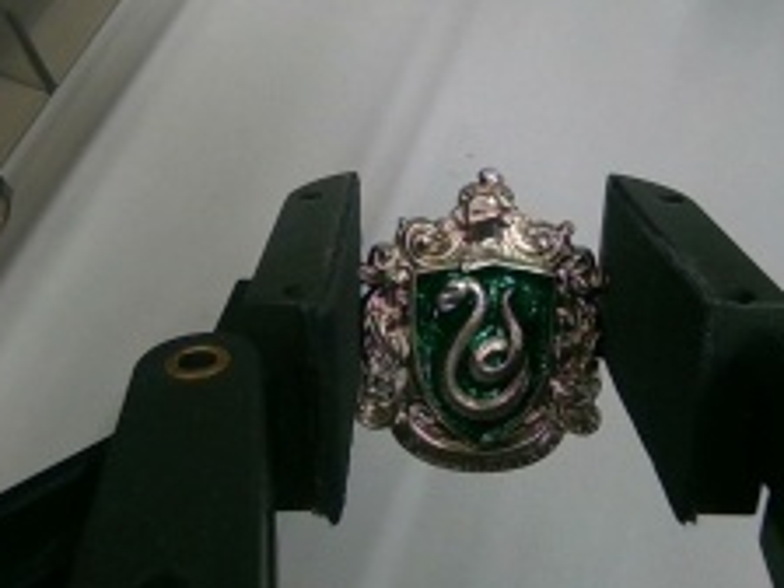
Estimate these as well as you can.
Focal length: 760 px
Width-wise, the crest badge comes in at 27 mm.
